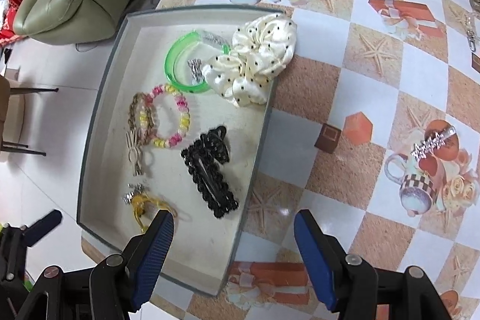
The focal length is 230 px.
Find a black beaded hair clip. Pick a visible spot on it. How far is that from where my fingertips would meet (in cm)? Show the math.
Where the fingertips would meet: pixel (235, 220), depth ≈ 12.9 cm
Black beaded hair clip: pixel (208, 149), depth ≈ 21.9 cm
Forward = object depth - fingertip depth = 21.9 - 12.9 = 9.0 cm
Right of the fingertips ≈ -2.4 cm
Down from the fingertips ≈ -4.3 cm
Distance = √(forward² + right² + down²) = √(9.0² + (-2.4)² + (-4.3)²) = 10.3 cm
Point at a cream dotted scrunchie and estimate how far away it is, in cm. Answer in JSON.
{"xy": [262, 46], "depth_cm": 17.6}
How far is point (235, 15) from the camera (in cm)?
22.1
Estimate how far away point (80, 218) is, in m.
0.254
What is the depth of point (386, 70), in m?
0.191
